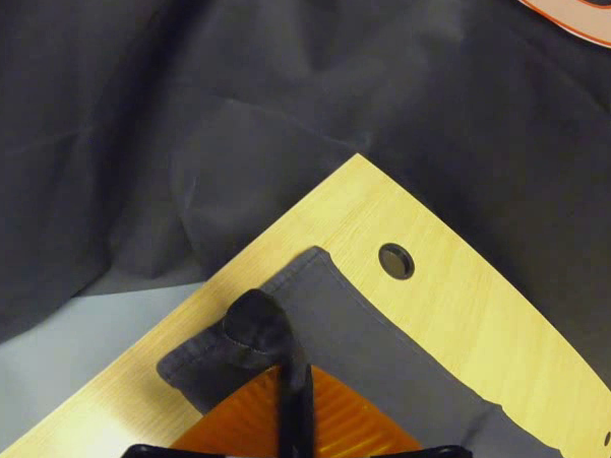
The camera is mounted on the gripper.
**Please determine whether pixel column 163, row 191 is closer to the camera than pixel column 351, row 306.**
no

**the depth at pixel column 431, row 414? Use centimetres. Use a full sentence.**
The z-distance from the camera to pixel column 431, row 414 is 29.2 centimeters.

**What's the depth of pixel column 229, row 69 in this frame? Use centimetres. Use a full sentence.**
In camera coordinates, pixel column 229, row 69 has a depth of 48.4 centimeters.

**What's the camera depth reading for pixel column 40, row 258? Use centimetres. Use a full sentence.**
Seen from the camera, pixel column 40, row 258 lies at a depth of 53.6 centimeters.

**At what distance from the camera does pixel column 160, row 457 appear? Use centimetres. Use a full sentence.**
Measured from the camera, pixel column 160, row 457 is 6.0 centimeters away.

**Compute the depth of pixel column 411, row 270 in camera coordinates. Use centimetres. Use a full sentence.**
In camera coordinates, pixel column 411, row 270 has a depth of 40.3 centimeters.

